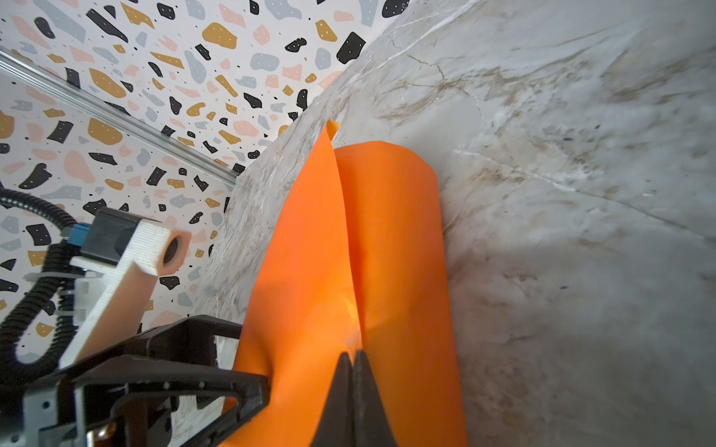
What is the distance between the camera and pixel [481, 383] (cm)? I'd estimate 13.3cm.
Is pixel [360, 301] more than 20cm from where the picture was taken? (yes/no) no
Straight-line distance, pixel [123, 351] to pixel [166, 149] (cm)? 71.0cm
